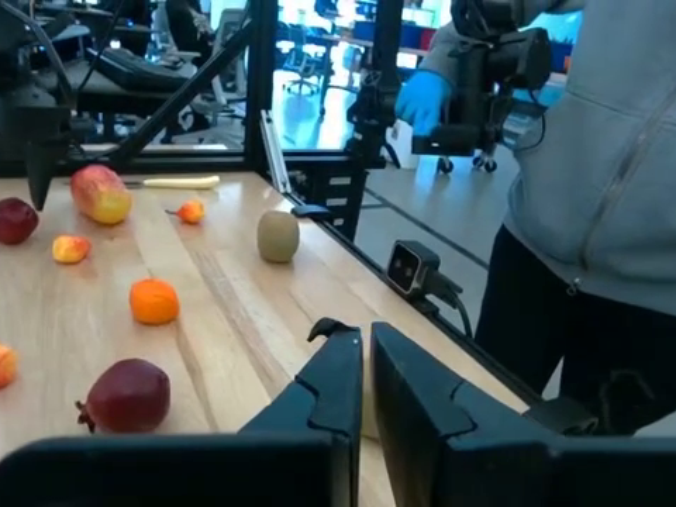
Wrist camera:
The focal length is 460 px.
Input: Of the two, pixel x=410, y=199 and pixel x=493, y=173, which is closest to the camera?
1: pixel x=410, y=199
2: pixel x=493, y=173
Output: 1: pixel x=410, y=199
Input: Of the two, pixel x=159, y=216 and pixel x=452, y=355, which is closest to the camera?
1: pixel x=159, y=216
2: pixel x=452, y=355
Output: 2: pixel x=452, y=355
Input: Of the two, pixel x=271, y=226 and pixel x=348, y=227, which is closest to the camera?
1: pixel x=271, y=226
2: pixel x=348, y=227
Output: 1: pixel x=271, y=226
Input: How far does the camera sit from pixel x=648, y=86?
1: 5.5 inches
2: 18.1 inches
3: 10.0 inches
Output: 2: 18.1 inches
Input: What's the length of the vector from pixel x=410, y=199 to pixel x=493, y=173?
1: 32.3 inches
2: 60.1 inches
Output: 2: 60.1 inches
